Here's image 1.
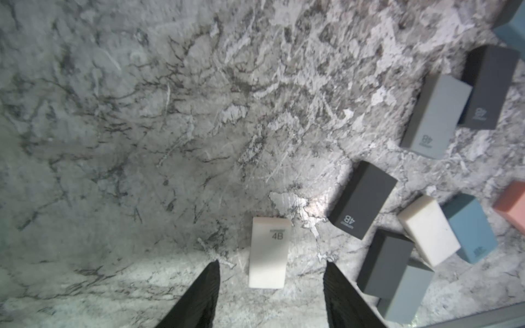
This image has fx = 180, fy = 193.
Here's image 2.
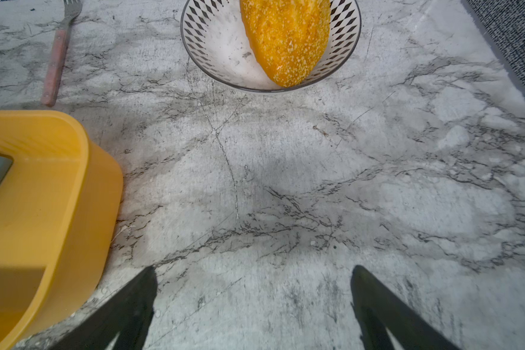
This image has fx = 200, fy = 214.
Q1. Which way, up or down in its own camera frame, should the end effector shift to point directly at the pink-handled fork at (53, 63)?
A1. Up.

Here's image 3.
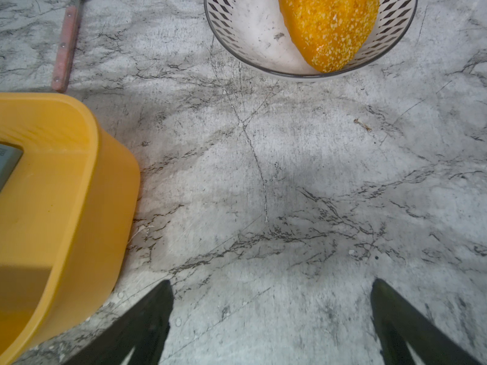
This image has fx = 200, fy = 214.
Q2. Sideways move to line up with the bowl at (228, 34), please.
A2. 4.8 centimeters to the left.

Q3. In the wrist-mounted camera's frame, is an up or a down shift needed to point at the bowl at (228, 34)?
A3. Up.

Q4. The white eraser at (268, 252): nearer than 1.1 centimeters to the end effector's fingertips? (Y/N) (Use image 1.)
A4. N.

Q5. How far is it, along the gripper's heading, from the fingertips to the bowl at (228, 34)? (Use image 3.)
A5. 18.9 centimeters.

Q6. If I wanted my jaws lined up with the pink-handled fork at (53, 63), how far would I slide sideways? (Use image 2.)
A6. 27.5 centimeters to the left.

